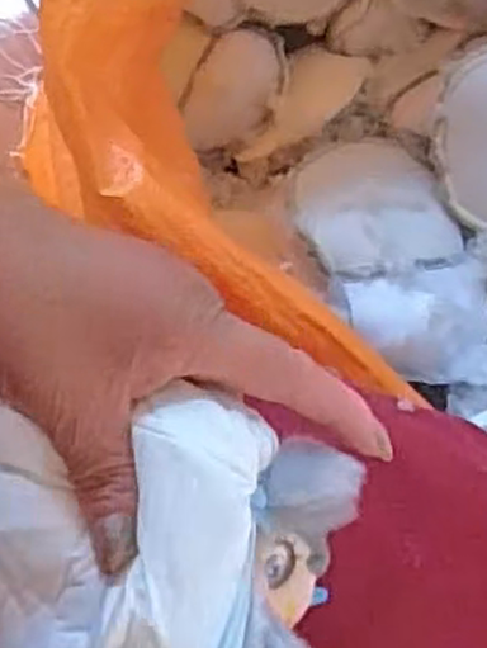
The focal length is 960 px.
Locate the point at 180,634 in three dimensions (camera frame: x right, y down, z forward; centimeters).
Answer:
(-1.9, 8.8, 29.7)

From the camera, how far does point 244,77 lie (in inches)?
30.83

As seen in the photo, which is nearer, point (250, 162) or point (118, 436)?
point (118, 436)

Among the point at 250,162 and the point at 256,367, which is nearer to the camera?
the point at 256,367

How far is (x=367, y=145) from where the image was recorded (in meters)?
0.729

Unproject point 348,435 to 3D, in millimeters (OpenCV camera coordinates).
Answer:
(34, 36, 335)

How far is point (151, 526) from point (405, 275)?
40.7cm

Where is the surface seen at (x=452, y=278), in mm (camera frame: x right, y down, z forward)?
(145, -34, 688)

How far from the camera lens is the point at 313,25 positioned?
77.8 centimetres

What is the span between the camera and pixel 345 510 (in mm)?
327

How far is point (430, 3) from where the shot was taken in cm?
73.8

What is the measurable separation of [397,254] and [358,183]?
6.1 centimetres

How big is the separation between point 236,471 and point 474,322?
0.403m

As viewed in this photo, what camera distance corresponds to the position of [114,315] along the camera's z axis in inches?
12.04

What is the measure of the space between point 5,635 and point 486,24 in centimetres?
59.0

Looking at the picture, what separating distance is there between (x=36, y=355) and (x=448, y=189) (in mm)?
479

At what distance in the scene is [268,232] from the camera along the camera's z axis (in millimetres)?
678

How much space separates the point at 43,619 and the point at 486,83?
0.482 meters

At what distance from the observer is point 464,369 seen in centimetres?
66.0

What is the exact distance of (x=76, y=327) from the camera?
0.301 m
